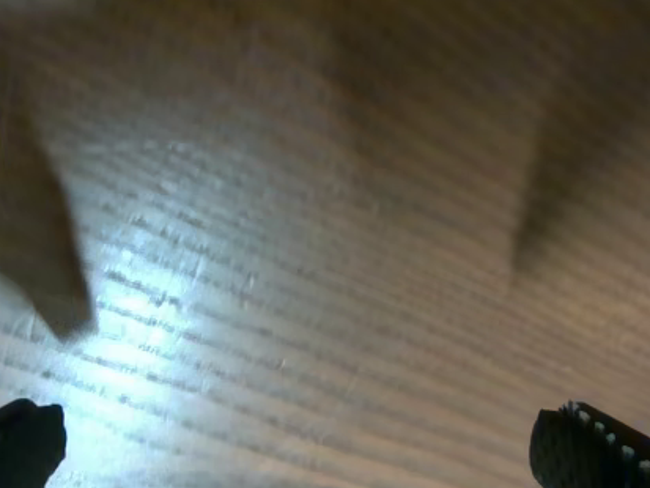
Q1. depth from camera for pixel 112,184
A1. 92 millimeters.

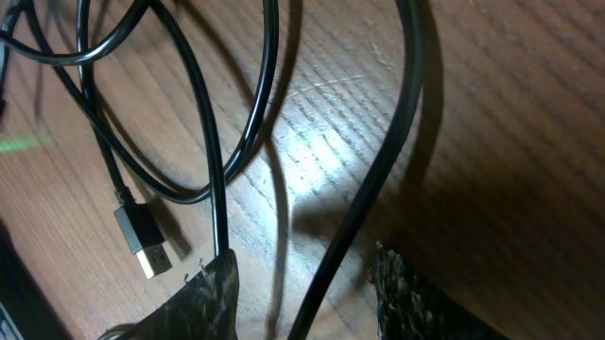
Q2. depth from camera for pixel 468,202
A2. 81 millimeters.

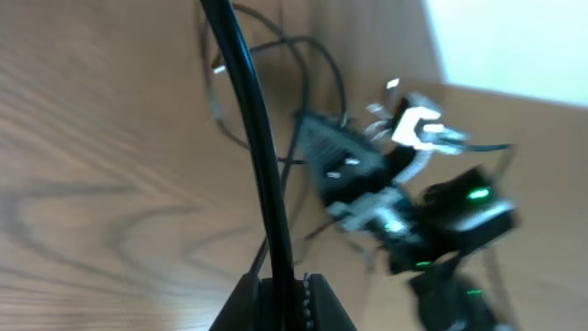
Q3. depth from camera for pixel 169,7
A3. 334 millimeters.

